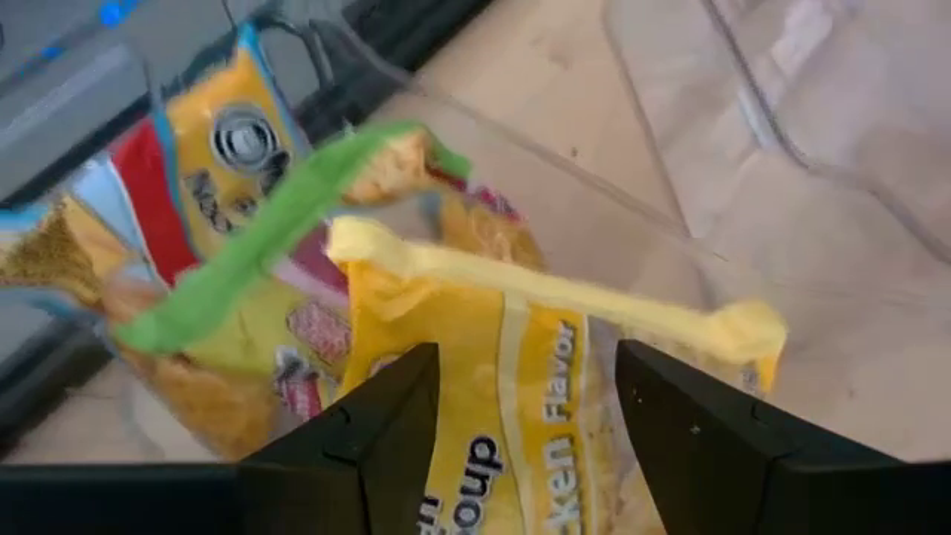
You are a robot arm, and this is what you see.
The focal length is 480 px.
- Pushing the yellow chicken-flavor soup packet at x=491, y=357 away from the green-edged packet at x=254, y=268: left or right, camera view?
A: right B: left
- A
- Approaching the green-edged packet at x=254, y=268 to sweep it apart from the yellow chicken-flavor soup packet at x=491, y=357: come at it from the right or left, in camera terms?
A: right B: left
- A
